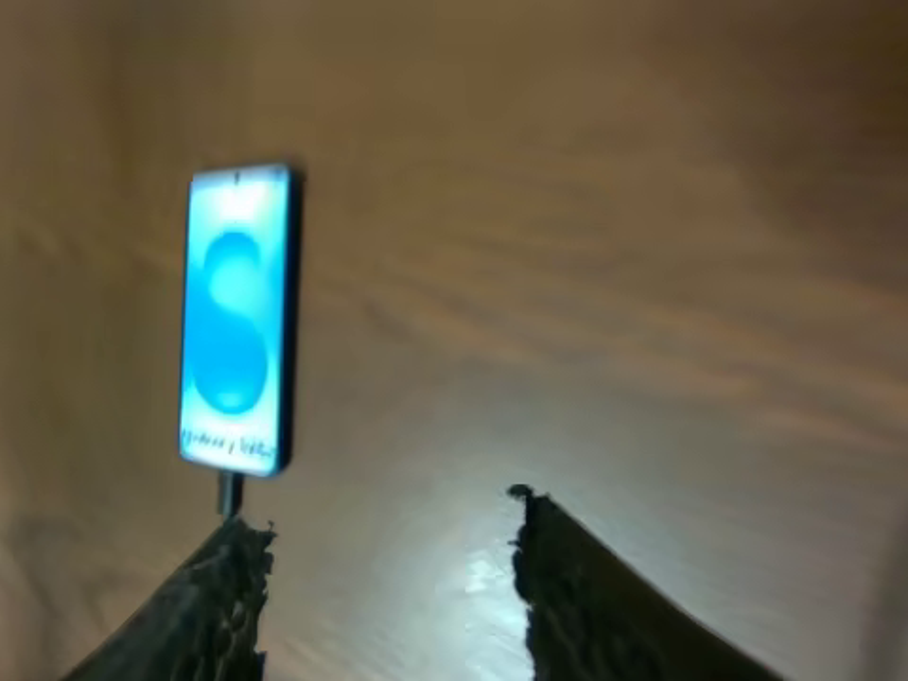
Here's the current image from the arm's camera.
The gap between the jaw tips and the phone near (x=243, y=224) is about 26.1 cm.
